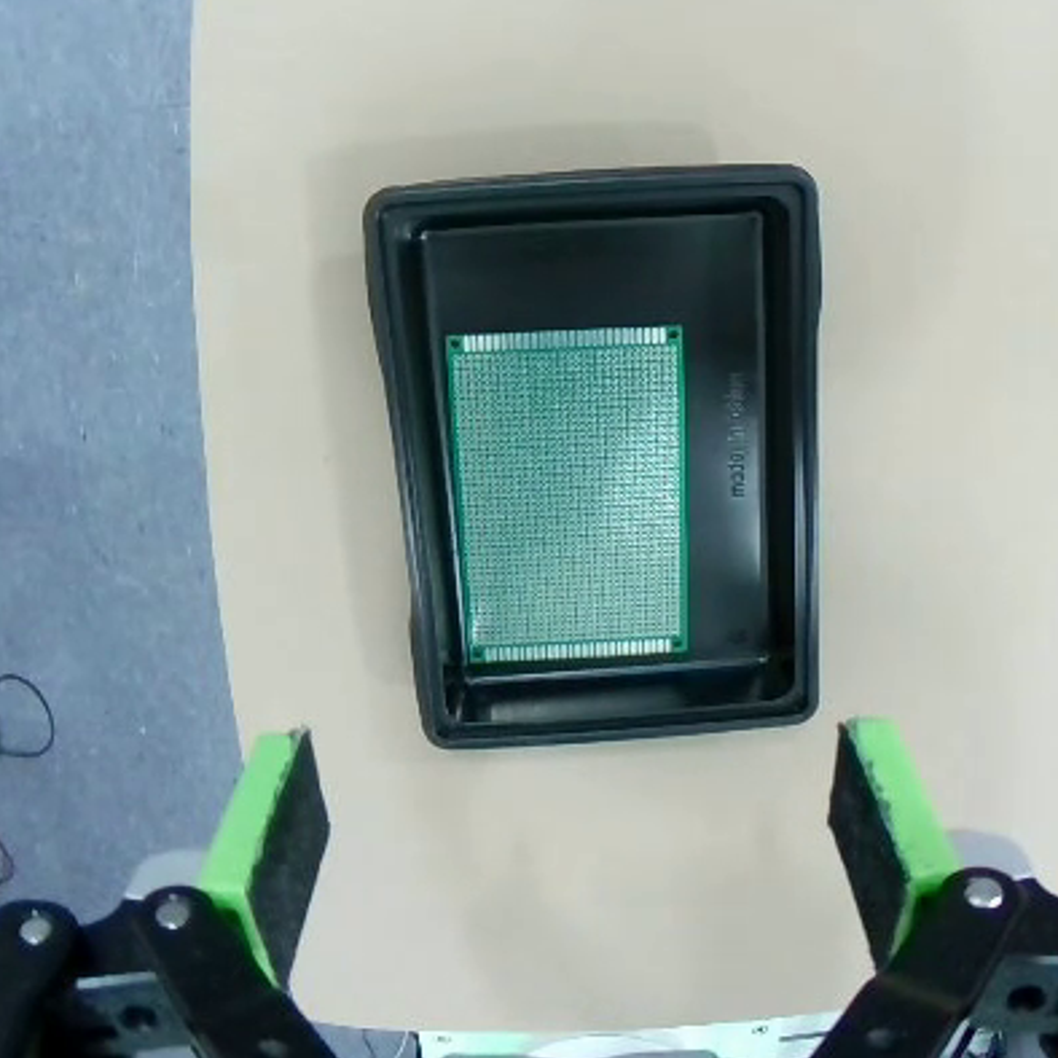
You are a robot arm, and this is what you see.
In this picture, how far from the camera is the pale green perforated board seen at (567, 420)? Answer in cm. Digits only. 32.5
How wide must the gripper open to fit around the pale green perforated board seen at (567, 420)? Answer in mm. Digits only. 78
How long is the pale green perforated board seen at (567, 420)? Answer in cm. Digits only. 11.7
